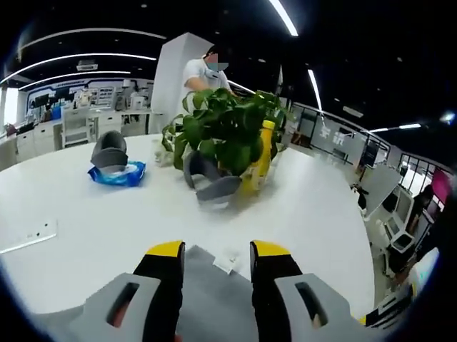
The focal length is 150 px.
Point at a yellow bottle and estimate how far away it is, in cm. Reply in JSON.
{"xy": [260, 167], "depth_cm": 37.6}
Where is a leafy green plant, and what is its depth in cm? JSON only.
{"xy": [223, 127], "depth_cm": 36.0}
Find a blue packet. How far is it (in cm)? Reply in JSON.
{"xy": [129, 177], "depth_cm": 33.2}
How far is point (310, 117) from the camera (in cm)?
545.5
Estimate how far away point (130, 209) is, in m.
0.269
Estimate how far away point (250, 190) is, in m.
0.406
